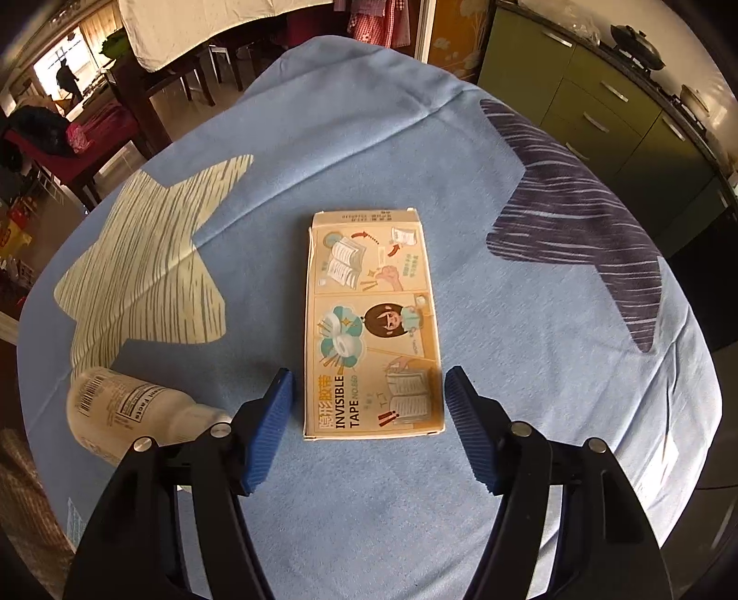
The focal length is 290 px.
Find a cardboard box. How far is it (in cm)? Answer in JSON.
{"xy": [372, 355], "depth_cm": 11.6}
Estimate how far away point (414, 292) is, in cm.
12.5
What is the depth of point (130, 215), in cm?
16.6
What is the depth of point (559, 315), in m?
0.135
